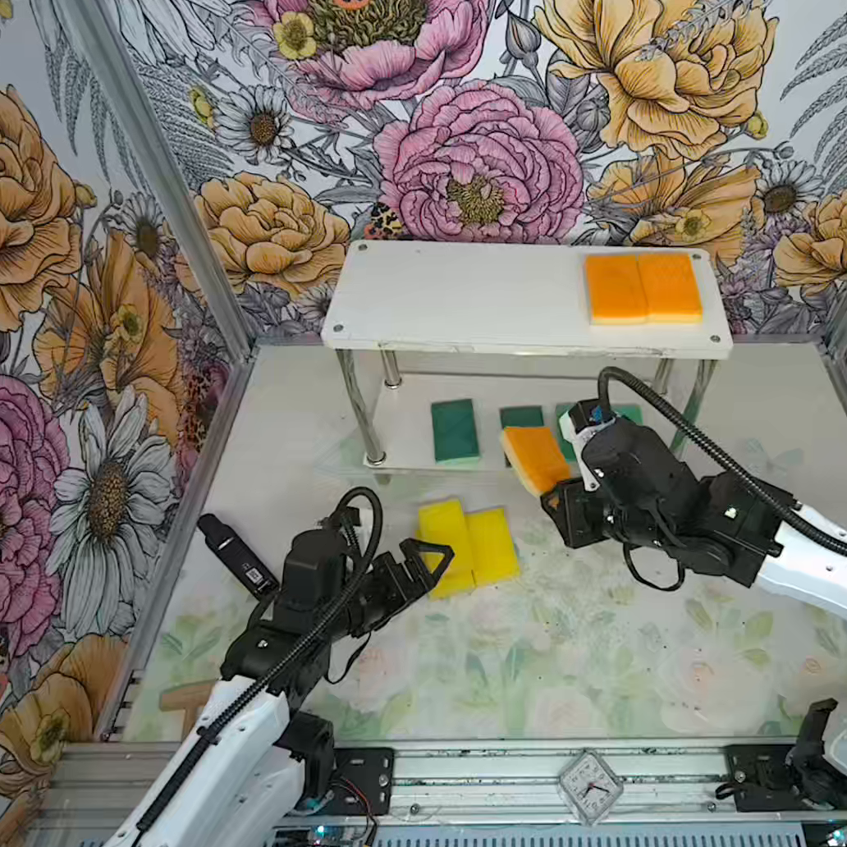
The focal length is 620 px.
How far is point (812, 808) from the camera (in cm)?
72.9
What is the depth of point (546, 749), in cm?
78.7
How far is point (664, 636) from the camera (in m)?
0.873
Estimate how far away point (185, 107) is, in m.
0.931
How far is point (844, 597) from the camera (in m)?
0.464
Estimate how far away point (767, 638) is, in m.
0.864
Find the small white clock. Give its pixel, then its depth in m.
(587, 785), 0.735 m
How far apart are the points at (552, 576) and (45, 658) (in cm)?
64.7
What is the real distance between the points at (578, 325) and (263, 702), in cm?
52.7
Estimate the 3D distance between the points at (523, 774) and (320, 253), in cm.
88.9
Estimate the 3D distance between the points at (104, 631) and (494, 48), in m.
0.974
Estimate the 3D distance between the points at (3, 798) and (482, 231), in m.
0.980
